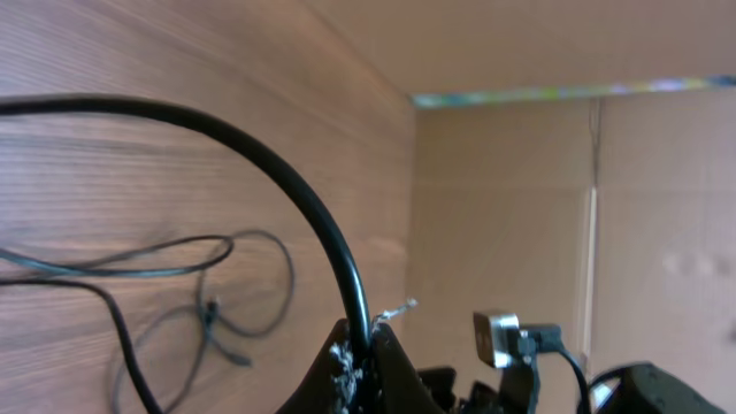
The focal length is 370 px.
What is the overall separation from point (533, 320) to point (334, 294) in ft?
1.65

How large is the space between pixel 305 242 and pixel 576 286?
0.64 meters

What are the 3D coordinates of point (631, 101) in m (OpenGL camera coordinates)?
(0.587, 0.236, -0.825)

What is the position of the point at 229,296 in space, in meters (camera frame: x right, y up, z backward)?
(-0.178, -0.113, -0.474)

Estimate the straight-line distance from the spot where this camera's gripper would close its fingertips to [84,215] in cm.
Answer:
34.0

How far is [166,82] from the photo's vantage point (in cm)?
38.7

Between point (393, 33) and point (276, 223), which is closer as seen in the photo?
point (276, 223)

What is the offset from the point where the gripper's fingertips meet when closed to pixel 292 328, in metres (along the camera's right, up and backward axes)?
(-0.120, -0.158, -0.496)

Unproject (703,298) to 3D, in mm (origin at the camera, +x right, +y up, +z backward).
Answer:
(680, -185, -752)

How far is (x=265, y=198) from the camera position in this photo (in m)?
0.53

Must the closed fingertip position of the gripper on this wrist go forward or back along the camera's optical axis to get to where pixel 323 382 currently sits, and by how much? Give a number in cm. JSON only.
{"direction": "back", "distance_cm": 3.3}

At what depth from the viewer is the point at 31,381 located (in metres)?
0.30

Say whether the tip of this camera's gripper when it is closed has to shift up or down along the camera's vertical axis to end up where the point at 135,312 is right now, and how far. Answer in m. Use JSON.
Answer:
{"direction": "down", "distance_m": 0.070}

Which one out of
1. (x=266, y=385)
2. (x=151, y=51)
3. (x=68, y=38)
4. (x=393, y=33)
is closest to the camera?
(x=68, y=38)

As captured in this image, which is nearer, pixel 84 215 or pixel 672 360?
pixel 84 215

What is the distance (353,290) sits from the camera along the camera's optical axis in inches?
3.48

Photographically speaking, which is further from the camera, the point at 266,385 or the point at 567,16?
the point at 567,16

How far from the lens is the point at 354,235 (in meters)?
0.76

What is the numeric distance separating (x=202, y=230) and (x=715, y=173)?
0.96 meters

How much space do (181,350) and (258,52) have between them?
0.38m

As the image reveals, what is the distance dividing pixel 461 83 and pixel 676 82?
1.462 ft

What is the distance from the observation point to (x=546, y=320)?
871 millimetres

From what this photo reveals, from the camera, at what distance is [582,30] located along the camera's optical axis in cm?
61.8

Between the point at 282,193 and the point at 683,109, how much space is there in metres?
0.85

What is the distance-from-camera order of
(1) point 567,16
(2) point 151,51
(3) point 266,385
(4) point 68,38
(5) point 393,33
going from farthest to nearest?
(5) point 393,33, (1) point 567,16, (3) point 266,385, (2) point 151,51, (4) point 68,38

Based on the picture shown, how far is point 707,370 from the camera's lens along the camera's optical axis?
0.74m

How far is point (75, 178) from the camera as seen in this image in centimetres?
31.8
